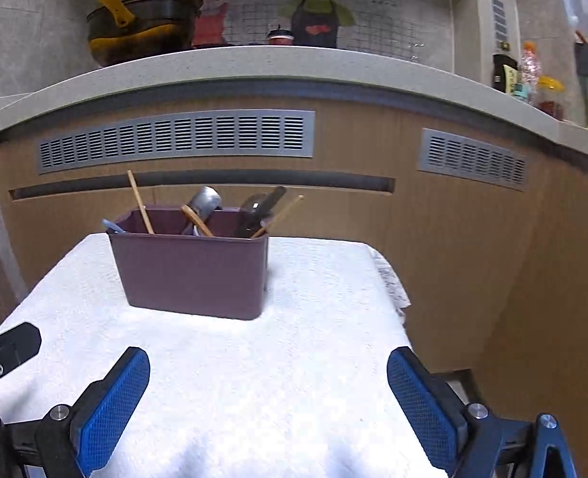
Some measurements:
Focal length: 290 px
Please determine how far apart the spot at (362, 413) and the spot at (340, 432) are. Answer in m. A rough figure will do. approximately 0.03 m
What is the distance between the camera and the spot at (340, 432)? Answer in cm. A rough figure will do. approximately 20 cm
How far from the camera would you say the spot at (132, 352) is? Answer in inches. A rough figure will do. approximately 4 in
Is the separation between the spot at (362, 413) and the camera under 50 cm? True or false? true
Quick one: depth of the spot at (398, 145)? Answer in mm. approximately 474 mm
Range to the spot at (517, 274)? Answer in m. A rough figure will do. approximately 0.59 m
